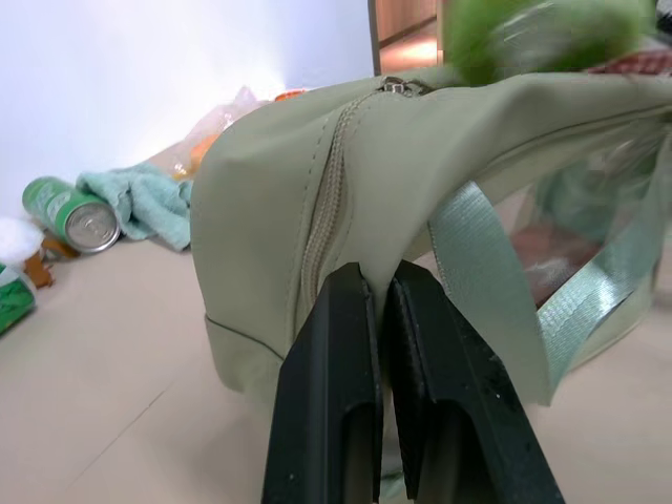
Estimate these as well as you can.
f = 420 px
[INFO] camera depth of the spot at pixel (121, 462): 0.227 meters.
[INFO] nearer to lens (the spot at pixel (630, 282) / the spot at pixel (71, 301)): The spot at pixel (630, 282).
[INFO] camera-to-spot at pixel (281, 229) distance: 0.123 meters.
[INFO] the spot at pixel (434, 253) distance from viewpoint: 0.105 meters.
[INFO] the spot at pixel (395, 132) distance to camera: 0.103 meters.
